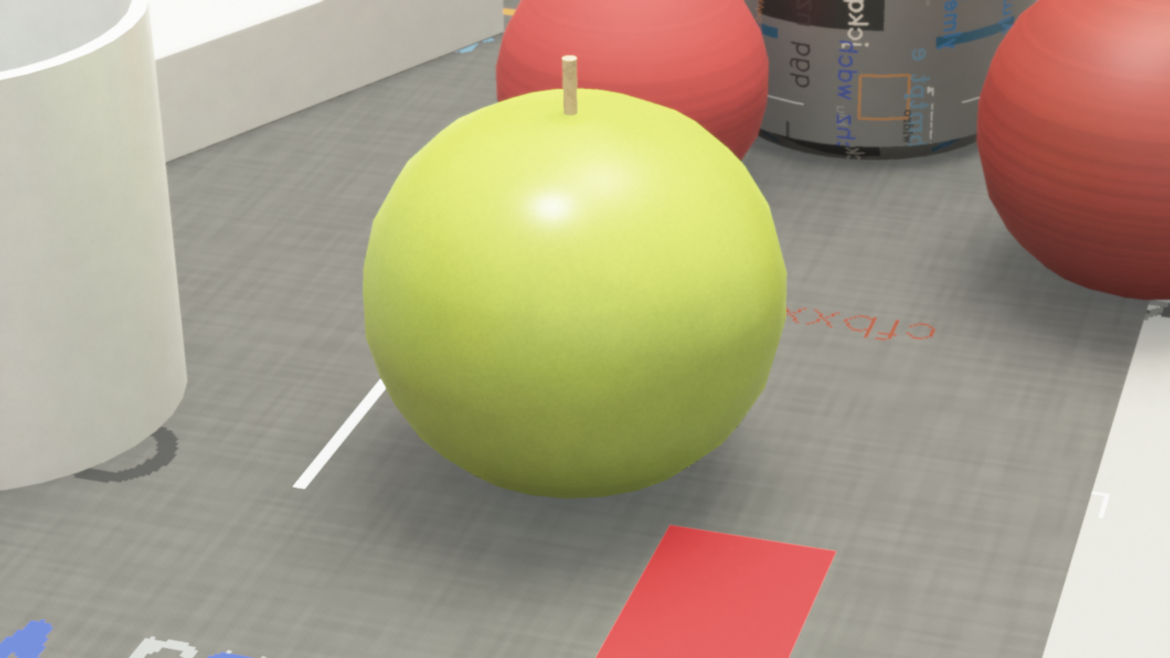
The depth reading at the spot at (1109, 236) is 51.3 cm.
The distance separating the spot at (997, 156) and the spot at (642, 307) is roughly 12.0 cm.
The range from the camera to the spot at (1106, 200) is 50.9 cm.
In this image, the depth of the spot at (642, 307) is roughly 43.7 cm.
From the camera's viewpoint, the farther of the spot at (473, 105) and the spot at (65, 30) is the spot at (473, 105).
